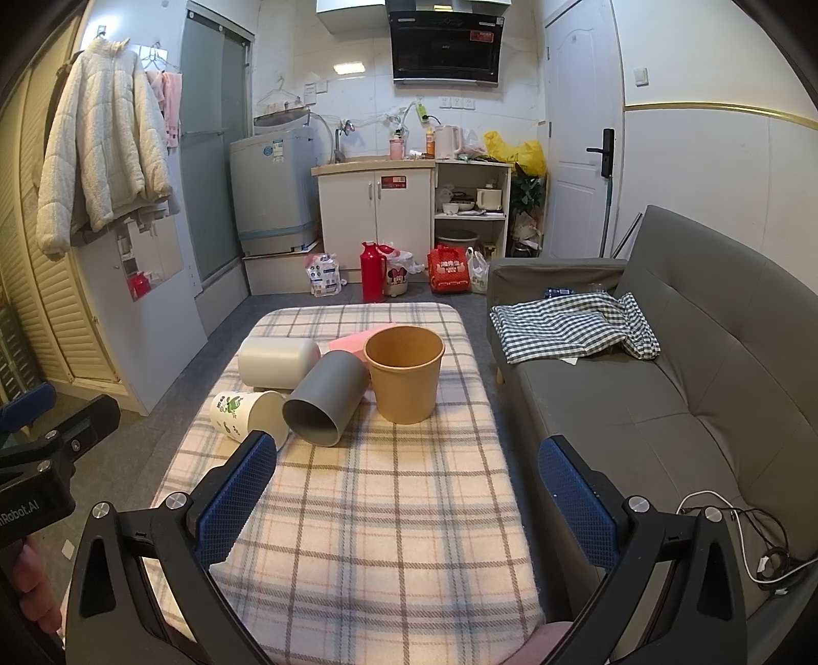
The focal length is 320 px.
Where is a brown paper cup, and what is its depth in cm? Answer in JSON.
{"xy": [404, 356], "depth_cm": 39.8}
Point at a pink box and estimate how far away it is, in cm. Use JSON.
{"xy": [353, 342], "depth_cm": 41.9}
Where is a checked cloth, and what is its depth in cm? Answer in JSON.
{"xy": [563, 326], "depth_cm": 87.7}
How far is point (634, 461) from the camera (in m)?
0.50
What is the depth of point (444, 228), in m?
2.02
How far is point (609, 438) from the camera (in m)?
0.56
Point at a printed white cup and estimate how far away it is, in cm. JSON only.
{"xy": [236, 414], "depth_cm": 29.4}
